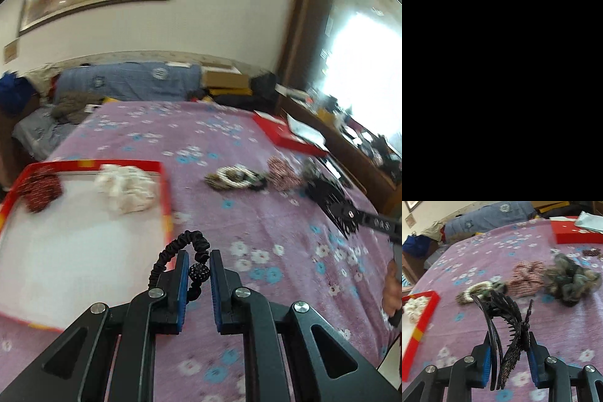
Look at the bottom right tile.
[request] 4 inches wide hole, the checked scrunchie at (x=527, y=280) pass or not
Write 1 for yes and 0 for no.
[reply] 1
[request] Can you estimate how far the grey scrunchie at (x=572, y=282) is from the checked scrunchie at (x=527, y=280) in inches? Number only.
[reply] 3.5
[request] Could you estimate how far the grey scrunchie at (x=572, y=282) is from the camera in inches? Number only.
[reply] 7.3
